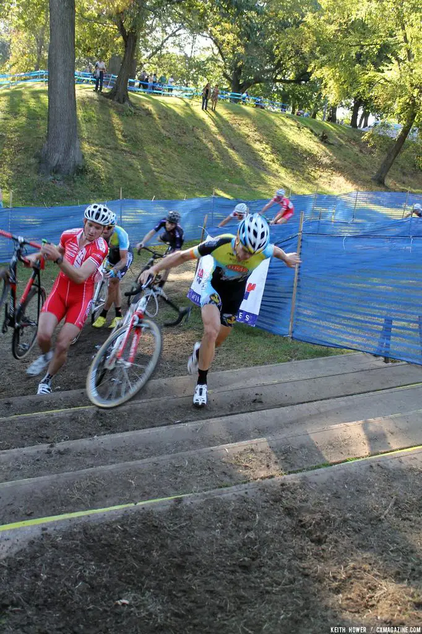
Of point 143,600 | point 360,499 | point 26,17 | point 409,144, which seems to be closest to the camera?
point 143,600

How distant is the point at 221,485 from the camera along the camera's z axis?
3900 mm

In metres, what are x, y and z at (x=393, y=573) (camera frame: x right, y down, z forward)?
(1.04, 1.46, 3.02)

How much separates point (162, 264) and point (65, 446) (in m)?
2.06

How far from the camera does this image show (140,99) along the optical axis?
32938mm

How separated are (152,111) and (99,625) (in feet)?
107

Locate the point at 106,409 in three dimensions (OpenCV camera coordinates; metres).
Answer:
(-1.07, 0.94, 5.39)

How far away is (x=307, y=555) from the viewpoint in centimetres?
312

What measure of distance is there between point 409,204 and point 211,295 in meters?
23.7

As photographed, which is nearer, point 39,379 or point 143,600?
point 143,600

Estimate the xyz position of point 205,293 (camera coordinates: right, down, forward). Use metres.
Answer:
(-0.06, -0.26, 5.92)

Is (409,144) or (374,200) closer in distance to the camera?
(374,200)

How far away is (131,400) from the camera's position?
5.58m

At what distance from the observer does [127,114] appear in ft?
96.8

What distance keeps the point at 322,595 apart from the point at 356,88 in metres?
35.6

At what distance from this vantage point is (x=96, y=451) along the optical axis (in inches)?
170

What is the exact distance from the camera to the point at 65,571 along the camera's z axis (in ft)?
9.21

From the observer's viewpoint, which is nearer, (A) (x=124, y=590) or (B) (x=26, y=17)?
(A) (x=124, y=590)

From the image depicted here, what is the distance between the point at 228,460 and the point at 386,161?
3502 centimetres

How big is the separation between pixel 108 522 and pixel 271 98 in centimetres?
5533

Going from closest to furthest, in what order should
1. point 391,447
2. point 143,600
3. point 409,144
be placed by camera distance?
point 143,600 → point 391,447 → point 409,144

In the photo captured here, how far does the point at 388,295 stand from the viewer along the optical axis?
7098mm

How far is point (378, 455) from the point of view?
14.6 feet
